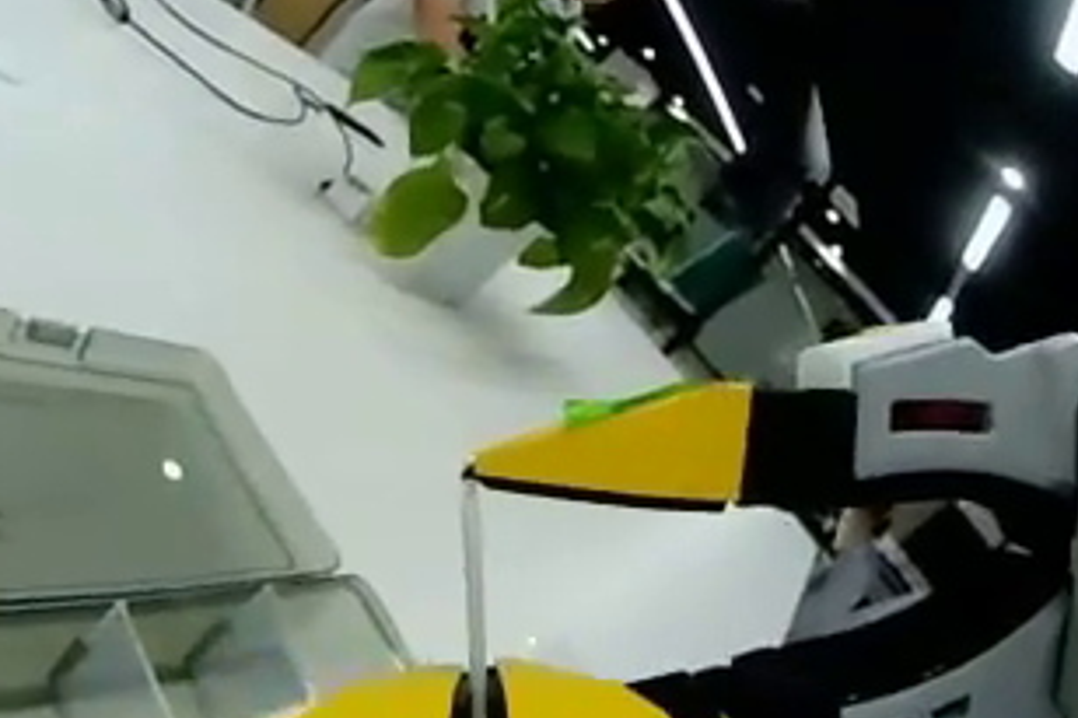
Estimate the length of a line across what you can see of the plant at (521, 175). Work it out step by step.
True span ≈ 29.8 cm
Endpoints: (397, 42), (614, 275)
Span in pixels = √((614 - 397)² + (275 - 42)²) = 318 px
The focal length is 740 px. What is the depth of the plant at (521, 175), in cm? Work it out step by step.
Depth = focal length · true span / span in pixels = 740 · 29.8 / 318 = 69.3 cm
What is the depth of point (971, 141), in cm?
377.1
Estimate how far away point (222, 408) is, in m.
0.29
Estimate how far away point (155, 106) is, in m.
0.54
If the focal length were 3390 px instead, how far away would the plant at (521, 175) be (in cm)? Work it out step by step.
Depth = focal length · true span / span in pixels = 3390 · 29.8 / 318 = 317.7 cm
